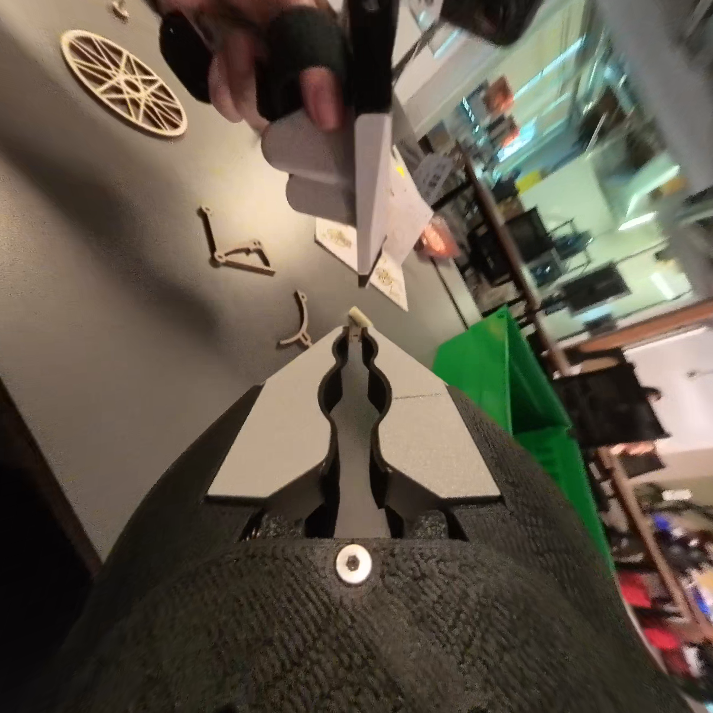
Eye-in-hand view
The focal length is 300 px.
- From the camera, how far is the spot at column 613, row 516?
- Approximately 4433 millimetres.
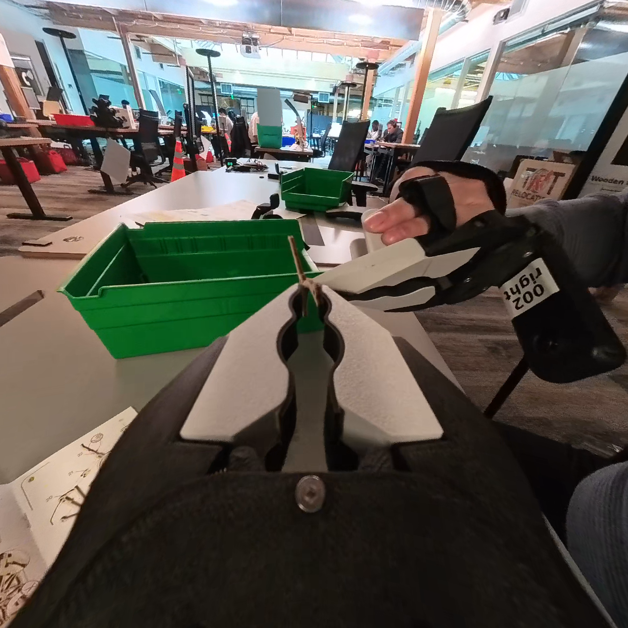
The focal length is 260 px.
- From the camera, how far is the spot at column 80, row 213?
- Approximately 2928 millimetres.
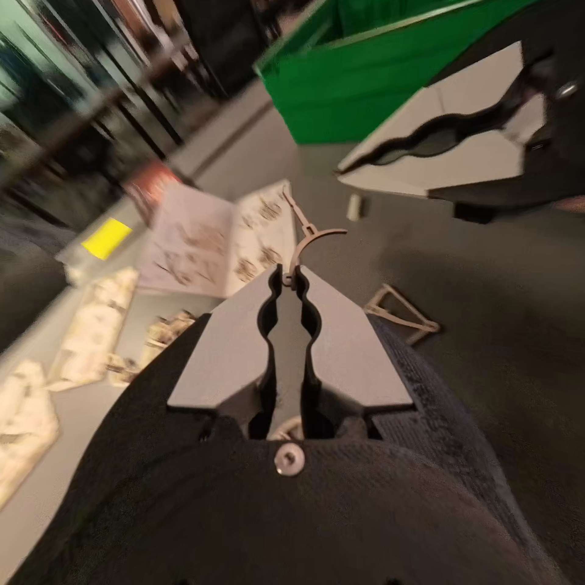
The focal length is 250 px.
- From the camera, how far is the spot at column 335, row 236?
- Approximately 249 millimetres.
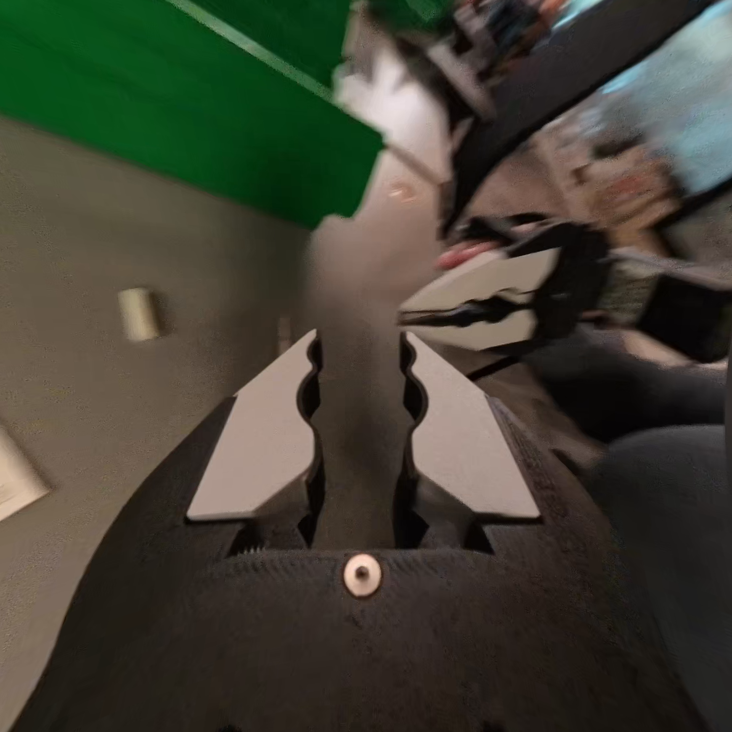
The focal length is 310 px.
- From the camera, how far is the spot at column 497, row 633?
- Approximately 44 millimetres.
